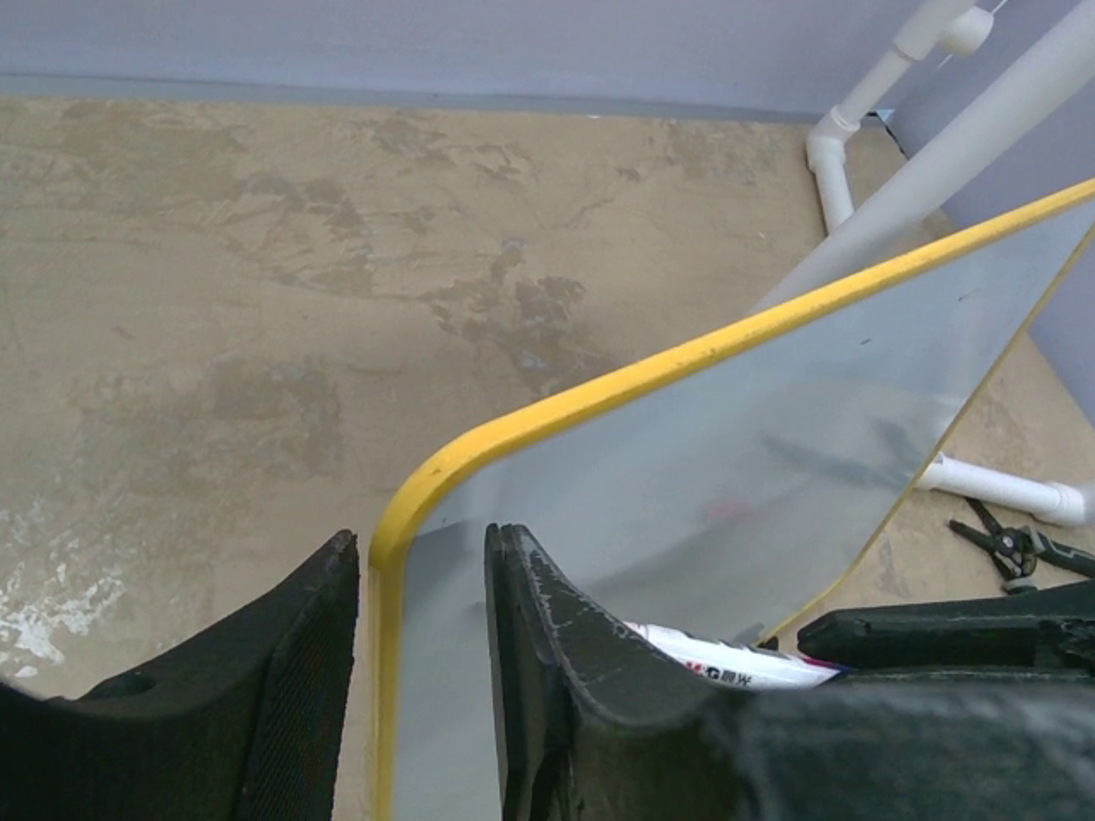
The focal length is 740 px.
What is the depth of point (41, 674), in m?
0.327
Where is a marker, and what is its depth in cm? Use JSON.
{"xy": [746, 667], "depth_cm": 16.1}
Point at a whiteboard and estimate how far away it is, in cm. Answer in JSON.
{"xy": [705, 478], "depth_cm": 21.3}
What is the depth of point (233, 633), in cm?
8.9
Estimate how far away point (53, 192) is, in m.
0.442
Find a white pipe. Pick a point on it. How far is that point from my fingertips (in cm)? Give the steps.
Where the fingertips would meet: at (433, 538), depth ≈ 14.8 cm
White pipe: at (897, 209), depth ≈ 34.5 cm
Ahead = object depth − fingertip depth = 34.5 − 14.8 = 19.7 cm
Right of the fingertips ≈ 20.9 cm
Down from the fingertips ≈ -12.3 cm
Total distance = √(ahead² + right² + down²) = √(19.7² + 20.9² + (-12.3)²) = 31.2 cm
